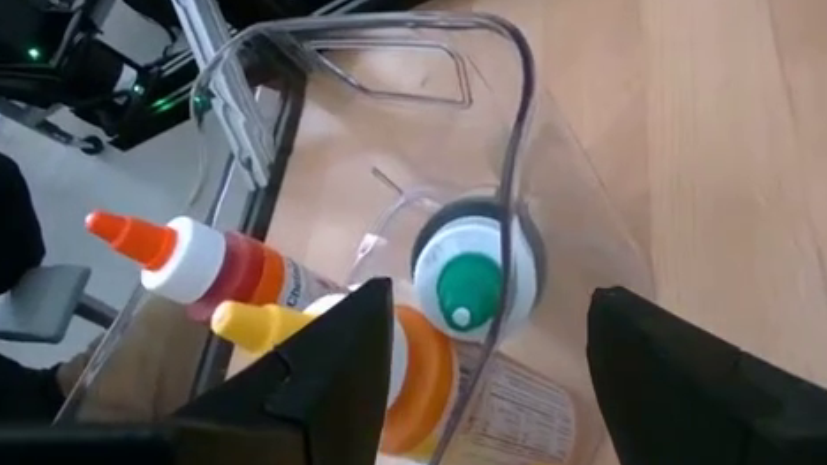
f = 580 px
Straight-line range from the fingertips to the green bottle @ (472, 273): 0.6 inches.
